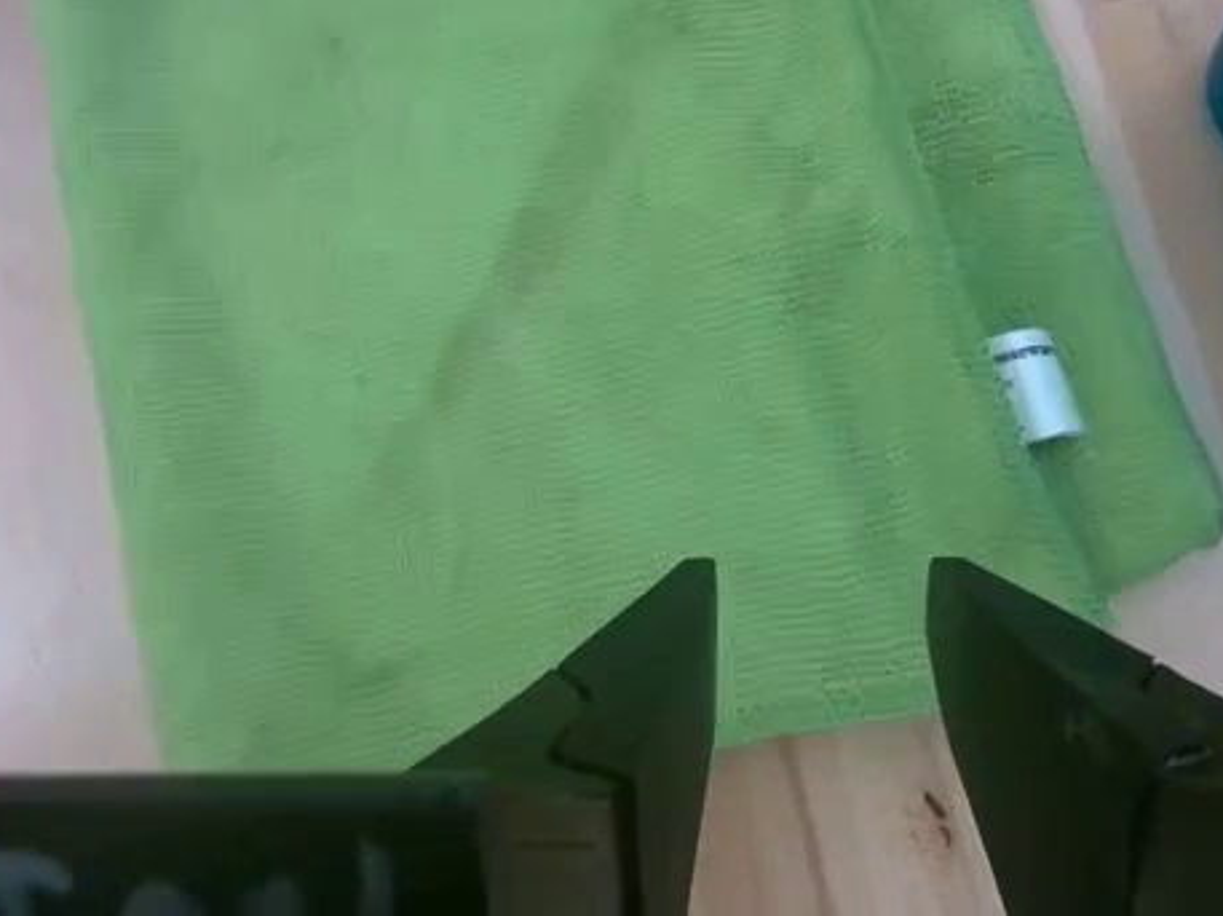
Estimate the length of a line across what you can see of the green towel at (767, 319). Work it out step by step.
Actual size ≈ 22.1 cm
Opposite edges: (98, 367), (1136, 294)
Apparent size = √((1136 - 98)² + (367 - 294)²) = 1041 px
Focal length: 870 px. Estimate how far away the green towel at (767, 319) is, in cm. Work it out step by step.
Distance from the camera = focal length × actual size / apparent size = 870 × 22.1 / 1041 = 18.5 cm
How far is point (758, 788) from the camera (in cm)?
16.5
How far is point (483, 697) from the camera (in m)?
0.17
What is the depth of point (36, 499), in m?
0.19
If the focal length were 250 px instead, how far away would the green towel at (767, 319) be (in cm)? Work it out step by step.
Distance from the camera = focal length × actual size / apparent size = 250 × 22.1 / 1041 = 5.3 cm
